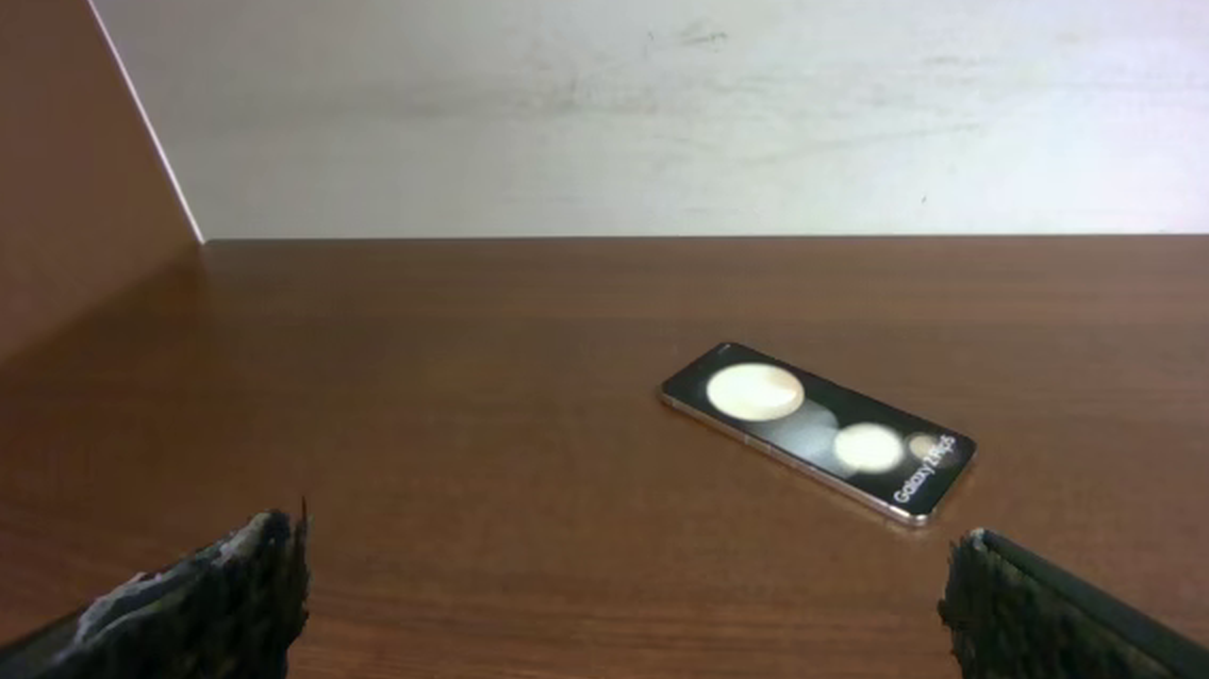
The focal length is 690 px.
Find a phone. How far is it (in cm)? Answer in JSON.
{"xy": [863, 445], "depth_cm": 36.4}
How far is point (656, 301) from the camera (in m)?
0.530
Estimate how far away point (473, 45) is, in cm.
57.8
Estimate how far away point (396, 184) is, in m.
0.654
